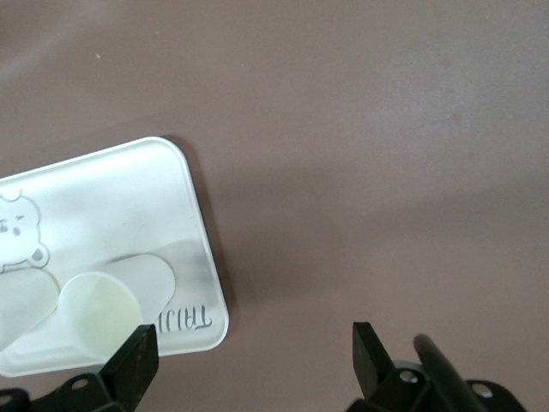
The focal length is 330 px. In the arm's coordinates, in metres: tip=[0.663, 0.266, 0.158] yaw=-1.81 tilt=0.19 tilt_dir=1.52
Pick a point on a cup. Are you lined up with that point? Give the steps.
Cup: at (98, 315)
Spot straight below the gripper: (294, 244)
Error right in the image ≈ -0.157 m
Error up in the image ≈ -0.047 m
Image right, in the arm's axes = (cos(yaw), sin(yaw)) = (cos(-1.81), sin(-1.81)) = (-0.237, -0.972)
Image up, in the arm's axes = (-sin(yaw), cos(yaw)) = (0.972, -0.237)
Move = error right × image right + error up × image up = -0.157 × (-0.237, -0.972) + (-0.047) × (0.972, -0.237) = (-0.008, 0.164) m
New position = tip + move = (0.663, 0.266) + (-0.008, 0.164) = (0.655, 0.430) m
Distance to move = √((-0.008)² + 0.164²) = 0.164 m
Lined up (within 0.02 m)? 0.164 ≥ 0.02, so no
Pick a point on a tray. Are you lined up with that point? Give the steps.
Tray: at (99, 208)
Spot straight below the gripper: (294, 244)
Error right in the image ≈ -0.201 m
Error up in the image ≈ 0.034 m
Image right, in the arm's axes = (cos(yaw), sin(yaw)) = (cos(-1.81), sin(-1.81)) = (-0.237, -0.972)
Image up, in the arm's axes = (-sin(yaw), cos(yaw)) = (0.972, -0.237)
Move = error right × image right + error up × image up = -0.201 × (-0.237, -0.972) + 0.034 × (0.972, -0.237) = (0.081, 0.187) m
New position = tip + move = (0.663, 0.266) + (0.081, 0.187) = (0.744, 0.453) m
Distance to move = √(0.081² + 0.187²) = 0.204 m
Lined up (within 0.02 m)? 0.204 ≥ 0.02, so no
